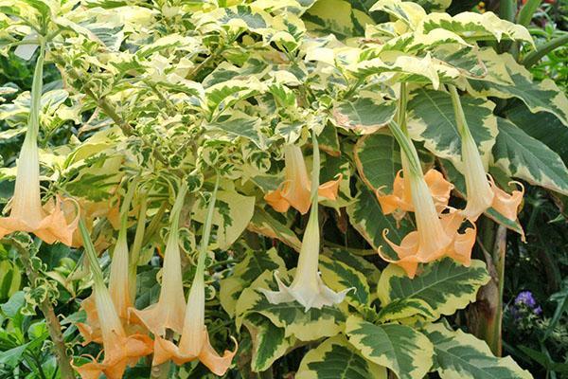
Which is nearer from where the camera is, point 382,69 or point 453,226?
point 382,69

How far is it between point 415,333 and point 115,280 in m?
0.47

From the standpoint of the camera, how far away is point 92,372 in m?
1.01

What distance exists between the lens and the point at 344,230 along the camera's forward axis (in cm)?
139

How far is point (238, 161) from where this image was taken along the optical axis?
1.09m

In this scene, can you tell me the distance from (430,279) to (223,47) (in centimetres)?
53

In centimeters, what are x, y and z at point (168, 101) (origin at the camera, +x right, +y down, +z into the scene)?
(-15, -12, 105)

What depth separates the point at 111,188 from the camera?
1.19 m

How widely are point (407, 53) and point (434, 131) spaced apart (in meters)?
0.27

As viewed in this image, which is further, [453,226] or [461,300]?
[461,300]

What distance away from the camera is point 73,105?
125cm

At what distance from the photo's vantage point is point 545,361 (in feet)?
5.38

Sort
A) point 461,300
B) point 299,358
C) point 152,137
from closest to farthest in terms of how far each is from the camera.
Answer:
point 152,137
point 461,300
point 299,358

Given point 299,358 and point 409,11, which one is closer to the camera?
point 409,11

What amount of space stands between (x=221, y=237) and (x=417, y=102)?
1.27 feet

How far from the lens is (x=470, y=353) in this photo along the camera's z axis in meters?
1.26

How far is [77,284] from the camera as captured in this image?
1.67 meters

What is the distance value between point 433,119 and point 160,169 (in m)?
0.43

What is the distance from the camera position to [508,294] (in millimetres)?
1954

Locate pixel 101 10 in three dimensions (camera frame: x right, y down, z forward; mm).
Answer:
(-224, -220, 970)

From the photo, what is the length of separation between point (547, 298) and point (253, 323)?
2.92ft

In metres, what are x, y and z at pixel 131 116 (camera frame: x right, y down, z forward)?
(-0.20, -0.10, 1.05)

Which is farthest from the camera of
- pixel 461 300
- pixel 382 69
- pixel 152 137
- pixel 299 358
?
pixel 299 358
